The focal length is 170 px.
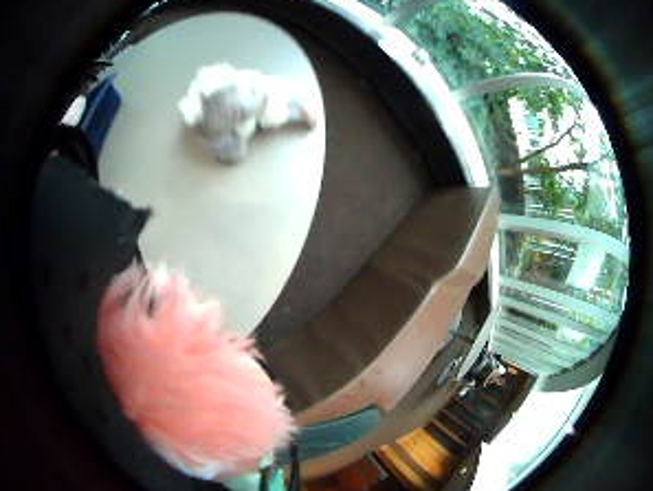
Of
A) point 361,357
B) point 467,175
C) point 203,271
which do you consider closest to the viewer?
point 203,271

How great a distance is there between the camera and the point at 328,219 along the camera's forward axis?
69.8cm

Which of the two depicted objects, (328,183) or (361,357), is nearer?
(361,357)

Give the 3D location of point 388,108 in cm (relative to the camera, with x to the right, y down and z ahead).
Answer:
(33.2, -74.4, 69.7)

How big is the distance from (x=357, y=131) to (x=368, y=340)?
2.796 feet

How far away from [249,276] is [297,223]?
106mm

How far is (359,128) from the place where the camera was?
666 mm

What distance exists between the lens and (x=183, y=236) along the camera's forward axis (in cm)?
18.6

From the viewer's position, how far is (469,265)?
0.47 m

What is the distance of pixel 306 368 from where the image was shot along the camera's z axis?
516 mm

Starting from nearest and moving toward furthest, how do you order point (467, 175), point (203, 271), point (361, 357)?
point (203, 271) → point (361, 357) → point (467, 175)

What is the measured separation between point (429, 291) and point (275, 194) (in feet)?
1.58

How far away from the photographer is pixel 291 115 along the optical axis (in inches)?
8.08

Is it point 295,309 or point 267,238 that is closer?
point 267,238

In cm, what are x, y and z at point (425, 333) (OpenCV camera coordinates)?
(34.3, 31.1, 48.1)

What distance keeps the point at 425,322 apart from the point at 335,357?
319 millimetres

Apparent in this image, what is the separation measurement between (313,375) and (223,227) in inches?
21.76

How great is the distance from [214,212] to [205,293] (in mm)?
121

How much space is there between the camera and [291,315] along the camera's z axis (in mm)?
709

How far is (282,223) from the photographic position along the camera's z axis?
23.4cm

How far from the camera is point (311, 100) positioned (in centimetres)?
21.7

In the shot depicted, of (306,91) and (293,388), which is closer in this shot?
(306,91)

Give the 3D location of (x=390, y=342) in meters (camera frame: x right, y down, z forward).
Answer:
(0.180, 0.278, 0.414)
